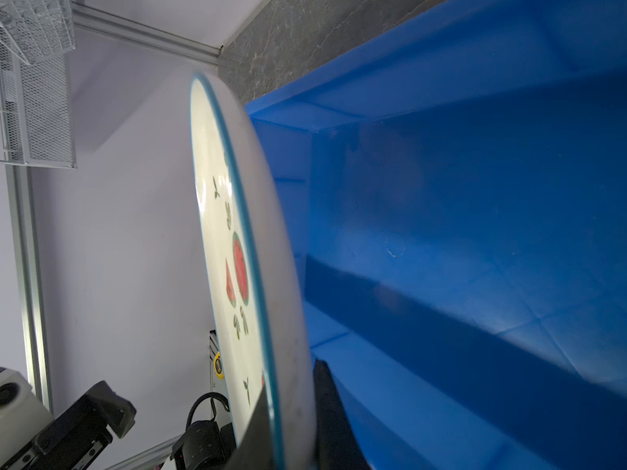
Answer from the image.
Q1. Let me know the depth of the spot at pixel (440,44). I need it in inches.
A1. around 5.1 in

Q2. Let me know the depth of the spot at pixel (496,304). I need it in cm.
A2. around 19.3 cm

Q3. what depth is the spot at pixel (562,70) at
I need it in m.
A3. around 0.150 m

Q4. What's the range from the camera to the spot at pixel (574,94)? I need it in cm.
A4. around 15.4 cm

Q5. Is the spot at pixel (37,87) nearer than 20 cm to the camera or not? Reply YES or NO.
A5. NO

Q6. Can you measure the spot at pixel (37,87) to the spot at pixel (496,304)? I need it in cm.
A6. around 64.0 cm

